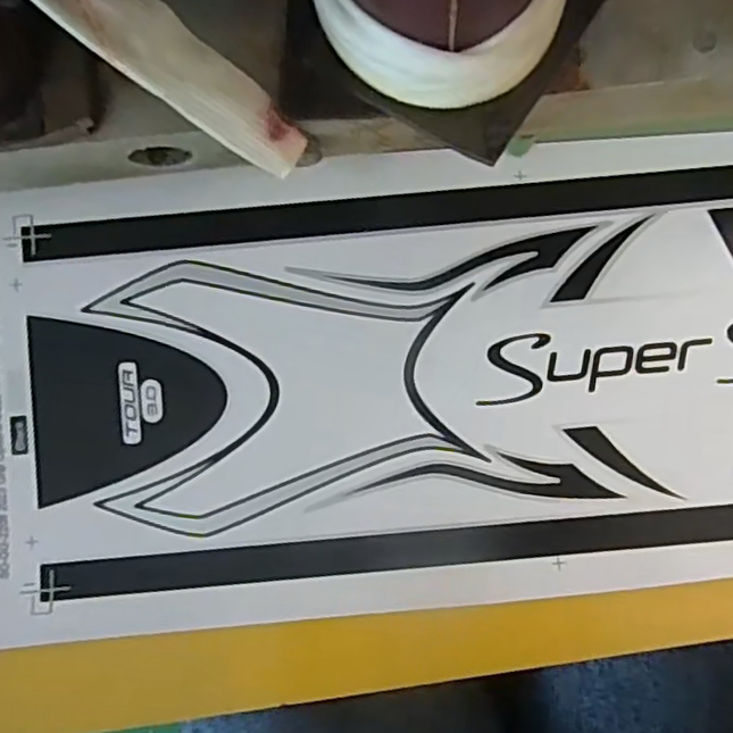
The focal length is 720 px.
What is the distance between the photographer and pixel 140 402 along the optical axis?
202mm

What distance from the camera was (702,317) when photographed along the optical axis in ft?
0.63

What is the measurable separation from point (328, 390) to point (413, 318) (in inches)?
1.19

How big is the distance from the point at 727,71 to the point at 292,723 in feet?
1.31

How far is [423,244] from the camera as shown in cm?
20.1

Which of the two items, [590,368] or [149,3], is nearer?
[149,3]

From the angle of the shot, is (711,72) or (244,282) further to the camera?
(244,282)

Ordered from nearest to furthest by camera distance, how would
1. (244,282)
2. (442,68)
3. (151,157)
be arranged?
(442,68)
(151,157)
(244,282)

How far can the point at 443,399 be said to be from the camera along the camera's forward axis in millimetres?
196

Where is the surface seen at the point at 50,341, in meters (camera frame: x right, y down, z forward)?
(-0.084, -0.007, 0.206)

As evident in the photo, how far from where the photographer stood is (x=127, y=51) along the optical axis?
0.457 feet

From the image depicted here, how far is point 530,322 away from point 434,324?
0.087ft

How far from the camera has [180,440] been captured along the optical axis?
0.662 feet

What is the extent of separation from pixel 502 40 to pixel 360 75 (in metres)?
0.03

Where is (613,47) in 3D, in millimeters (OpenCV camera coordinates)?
(56, -72, 158)

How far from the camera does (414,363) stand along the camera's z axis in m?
0.20

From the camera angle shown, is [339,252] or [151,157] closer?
[151,157]

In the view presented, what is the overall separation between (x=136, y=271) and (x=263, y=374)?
1.75 inches

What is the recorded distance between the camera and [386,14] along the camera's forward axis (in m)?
0.14

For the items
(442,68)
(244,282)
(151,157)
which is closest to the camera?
(442,68)

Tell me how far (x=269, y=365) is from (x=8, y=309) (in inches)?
2.81

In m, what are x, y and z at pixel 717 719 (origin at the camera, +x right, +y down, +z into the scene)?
(0.189, 0.191, 0.365)

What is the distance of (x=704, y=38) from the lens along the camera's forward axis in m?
0.16
